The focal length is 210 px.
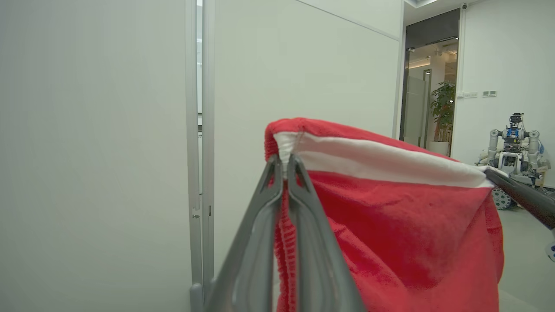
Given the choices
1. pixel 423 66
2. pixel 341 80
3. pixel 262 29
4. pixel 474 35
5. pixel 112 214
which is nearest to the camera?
pixel 112 214

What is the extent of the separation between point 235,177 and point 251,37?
1.552ft

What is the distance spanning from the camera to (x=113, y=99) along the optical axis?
1.785ft

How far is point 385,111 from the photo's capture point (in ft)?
3.56

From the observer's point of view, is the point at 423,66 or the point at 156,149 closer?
the point at 156,149

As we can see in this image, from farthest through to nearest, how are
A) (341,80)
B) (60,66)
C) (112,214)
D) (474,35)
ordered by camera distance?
(474,35)
(341,80)
(112,214)
(60,66)

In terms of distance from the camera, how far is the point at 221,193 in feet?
2.37

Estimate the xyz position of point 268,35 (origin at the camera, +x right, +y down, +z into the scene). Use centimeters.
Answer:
(-3.4, -39.5, 72.9)

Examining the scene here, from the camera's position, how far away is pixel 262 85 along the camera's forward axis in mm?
741

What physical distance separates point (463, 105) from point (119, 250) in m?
4.03

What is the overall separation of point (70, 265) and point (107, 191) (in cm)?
21.9

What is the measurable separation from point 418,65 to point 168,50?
4073 millimetres

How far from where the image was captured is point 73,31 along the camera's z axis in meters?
0.48

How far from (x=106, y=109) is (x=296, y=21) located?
672 millimetres

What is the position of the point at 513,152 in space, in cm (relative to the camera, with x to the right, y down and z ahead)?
(243.0, 2.9, 208.4)

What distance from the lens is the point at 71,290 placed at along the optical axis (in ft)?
1.77

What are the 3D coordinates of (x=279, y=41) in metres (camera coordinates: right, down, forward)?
(0.007, -0.386, 0.753)

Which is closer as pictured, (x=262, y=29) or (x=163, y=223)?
(x=163, y=223)

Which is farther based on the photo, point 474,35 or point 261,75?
point 474,35

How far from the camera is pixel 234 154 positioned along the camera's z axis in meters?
0.73

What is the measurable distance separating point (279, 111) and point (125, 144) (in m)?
0.49

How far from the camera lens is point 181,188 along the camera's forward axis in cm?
65.7

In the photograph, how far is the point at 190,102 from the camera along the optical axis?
0.64 metres
